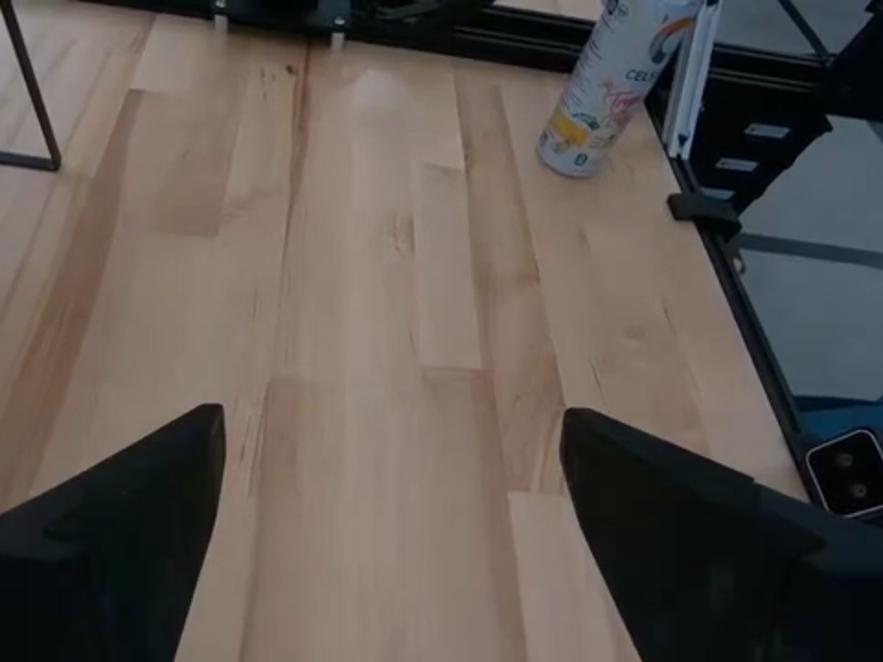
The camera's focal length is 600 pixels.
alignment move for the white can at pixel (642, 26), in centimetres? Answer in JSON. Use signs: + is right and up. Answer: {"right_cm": 17.9, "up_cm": 11.6}
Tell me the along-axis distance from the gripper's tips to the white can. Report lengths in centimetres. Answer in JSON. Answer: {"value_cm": 34.3}
